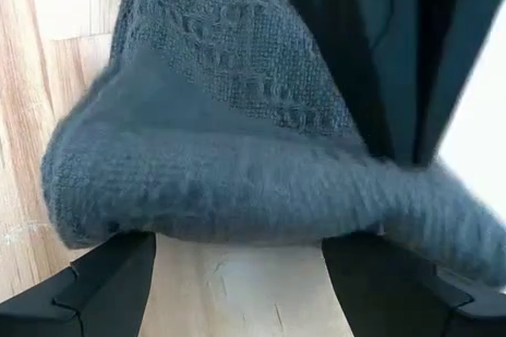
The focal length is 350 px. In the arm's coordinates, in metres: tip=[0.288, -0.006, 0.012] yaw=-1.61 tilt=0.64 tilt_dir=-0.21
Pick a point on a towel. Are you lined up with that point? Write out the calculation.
Towel: pixel (224, 143)
Where the gripper would land if lowered straight down: (244, 236)
Offset right in the image: about -0.009 m
Offset up in the image: about 0.024 m
Image right, in the arm's axes = (cos(yaw), sin(yaw)) = (cos(-1.61), sin(-1.61)) = (-0.039, -0.999)
Image up, in the arm's axes = (-sin(yaw), cos(yaw)) = (0.999, -0.039)
Move = offset right * image right + offset up * image up = -0.009 * (-0.039, -0.999) + 0.024 * (0.999, -0.039) = (0.024, 0.008) m
New position = tip + move = (0.288, -0.006) + (0.024, 0.008) = (0.312, 0.002) m
Length of the move = sqrt(0.024^2 + 0.008^2) = 0.025 m
Lined up (within 0.02 m)? 0.025 >= 0.02, so no
